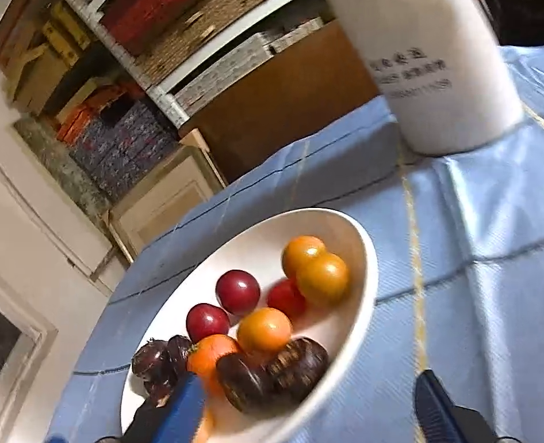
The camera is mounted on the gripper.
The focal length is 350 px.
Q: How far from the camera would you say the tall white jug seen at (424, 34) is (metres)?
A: about 0.255m
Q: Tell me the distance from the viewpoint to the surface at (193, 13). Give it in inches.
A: about 39.9in
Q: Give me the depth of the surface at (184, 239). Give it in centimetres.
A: about 63.6cm
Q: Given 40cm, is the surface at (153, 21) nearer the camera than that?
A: no
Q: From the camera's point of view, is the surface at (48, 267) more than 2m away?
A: no
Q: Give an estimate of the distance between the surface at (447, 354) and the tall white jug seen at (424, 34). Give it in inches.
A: about 10.0in
